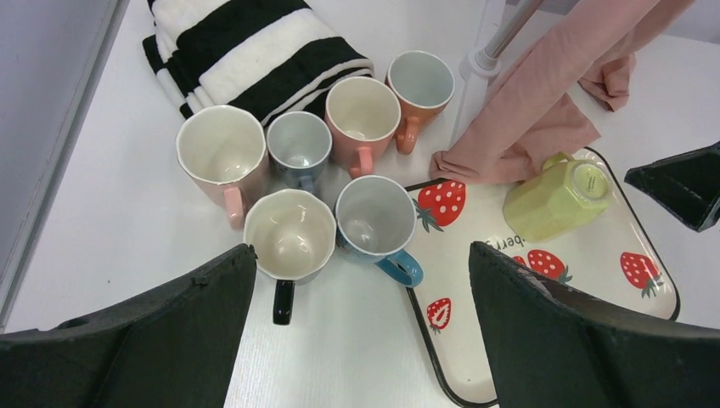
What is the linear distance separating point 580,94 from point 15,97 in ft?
2.52

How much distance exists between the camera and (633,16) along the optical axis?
26.0 cm

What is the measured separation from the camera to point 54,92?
0.47 m

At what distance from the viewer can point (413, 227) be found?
0.36 metres

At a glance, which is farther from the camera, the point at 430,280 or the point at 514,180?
the point at 514,180

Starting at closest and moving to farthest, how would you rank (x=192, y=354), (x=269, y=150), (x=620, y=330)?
(x=620, y=330), (x=192, y=354), (x=269, y=150)

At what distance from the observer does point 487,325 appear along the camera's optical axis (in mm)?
125

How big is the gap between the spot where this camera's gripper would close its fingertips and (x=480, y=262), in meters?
0.05

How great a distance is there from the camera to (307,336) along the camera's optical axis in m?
0.40

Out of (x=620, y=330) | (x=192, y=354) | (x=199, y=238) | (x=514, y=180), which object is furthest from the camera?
(x=514, y=180)

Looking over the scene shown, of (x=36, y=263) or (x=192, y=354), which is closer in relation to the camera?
(x=192, y=354)

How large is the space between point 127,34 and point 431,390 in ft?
1.96

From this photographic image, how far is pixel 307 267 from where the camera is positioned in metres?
0.41

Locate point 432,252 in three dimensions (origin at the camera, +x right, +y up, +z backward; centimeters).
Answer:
(8.3, -5.9, -45.7)

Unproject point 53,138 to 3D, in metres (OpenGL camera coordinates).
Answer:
(-0.404, 0.086, -0.468)

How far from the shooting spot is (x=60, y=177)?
0.42 meters

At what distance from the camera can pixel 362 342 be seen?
16.14 inches

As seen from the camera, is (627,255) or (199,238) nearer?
(199,238)

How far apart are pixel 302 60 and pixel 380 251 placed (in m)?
0.25

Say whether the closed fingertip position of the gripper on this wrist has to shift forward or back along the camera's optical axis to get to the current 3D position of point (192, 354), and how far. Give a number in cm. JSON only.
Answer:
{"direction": "back", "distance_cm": 5.5}

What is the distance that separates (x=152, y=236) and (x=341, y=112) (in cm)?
25.7

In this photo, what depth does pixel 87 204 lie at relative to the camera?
1.350 ft

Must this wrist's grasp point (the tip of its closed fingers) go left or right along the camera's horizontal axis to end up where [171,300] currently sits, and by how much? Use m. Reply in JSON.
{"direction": "left", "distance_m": 0.045}

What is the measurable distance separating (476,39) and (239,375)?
1.901ft

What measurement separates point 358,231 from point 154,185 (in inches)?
9.79

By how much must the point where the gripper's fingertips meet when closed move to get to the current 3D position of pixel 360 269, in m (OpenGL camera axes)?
(-0.004, -0.058, -0.287)

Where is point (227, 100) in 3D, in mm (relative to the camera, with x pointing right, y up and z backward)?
(-166, 125, -437)
